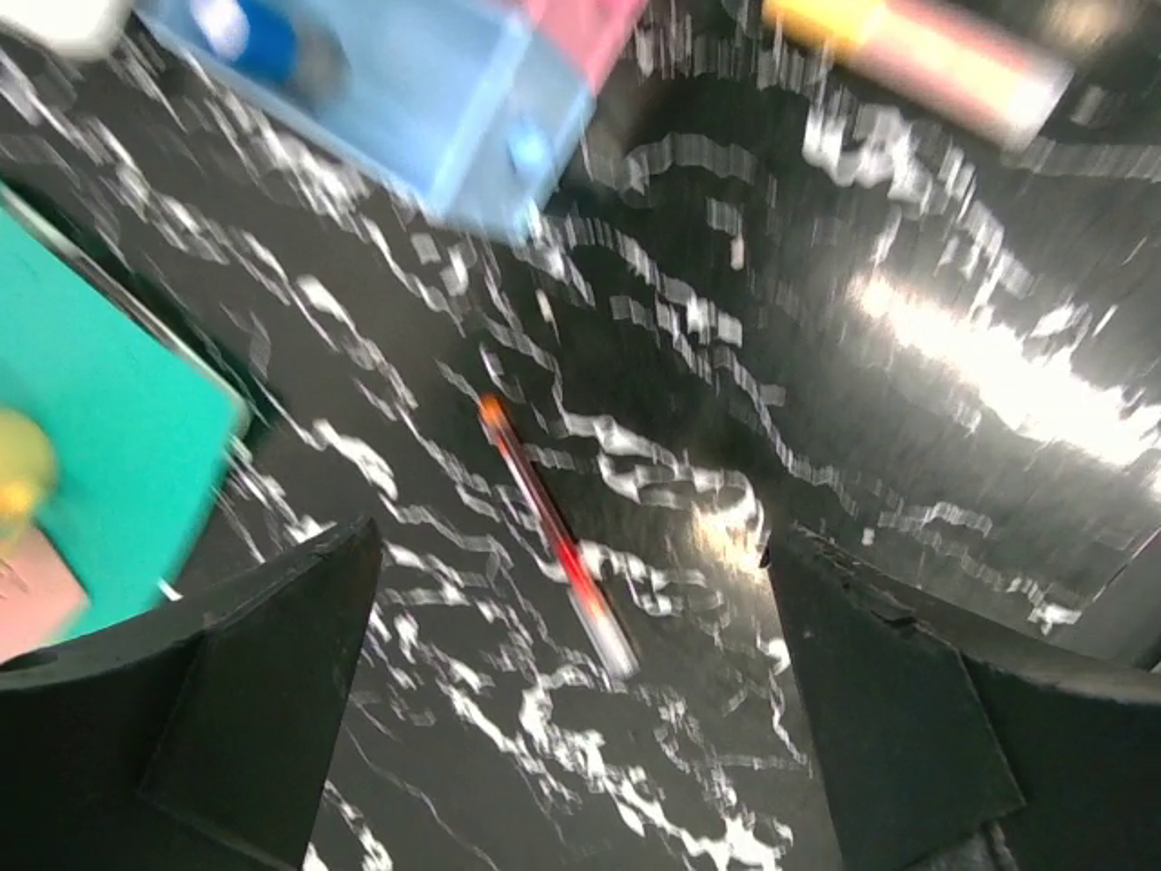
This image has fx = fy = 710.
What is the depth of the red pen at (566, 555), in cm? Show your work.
True span ≈ 14.8 cm
Endpoints: (487, 395), (627, 676)
Span in the image = √((627 - 487)² + (676 - 395)²) = 314 px
Distance from the camera = focal length · true span / span in the image = 710 · 14.8 / 314 = 33.5 cm
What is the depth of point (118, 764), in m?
0.065
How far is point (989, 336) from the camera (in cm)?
28.0
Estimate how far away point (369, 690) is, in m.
0.377
